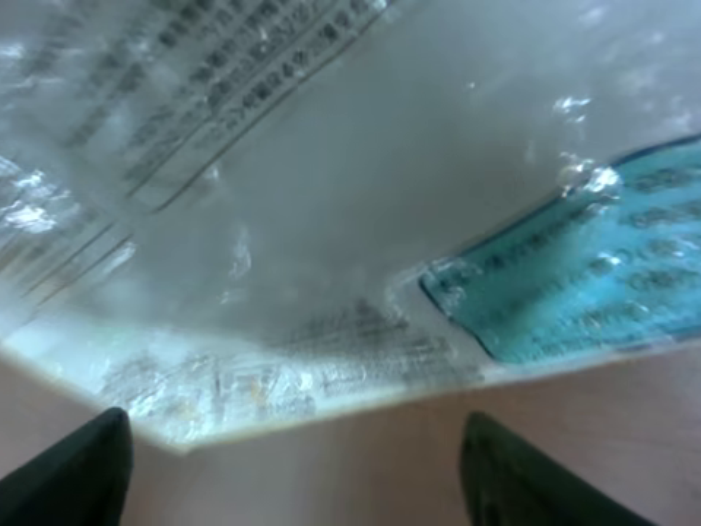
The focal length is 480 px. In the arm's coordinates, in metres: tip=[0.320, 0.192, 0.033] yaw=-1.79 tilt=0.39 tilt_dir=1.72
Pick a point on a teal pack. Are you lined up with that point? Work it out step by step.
Teal pack: pixel (627, 269)
Where the gripper would land: (350, 312)
Error right in the image ~ 0.056 m
Error up in the image ~ 0.028 m
Image right, in the arm's axes = (cos(yaw), sin(yaw)) = (cos(-1.79), sin(-1.79)) = (-0.217, -0.976)
Image up, in the arm's axes = (-sin(yaw), cos(yaw)) = (0.976, -0.217)
Move = error right * image right + error up * image up = 0.056 * (-0.217, -0.976) + 0.028 * (0.976, -0.217) = (0.015, -0.061) m
Target = tip + move = (0.320, 0.192) + (0.015, -0.061) = (0.335, 0.131) m
Distance to move = sqrt(0.015**2 + (-0.061)**2) = 0.063 m
Lined up (within 0.02 m)? 0.063 >= 0.02, so no
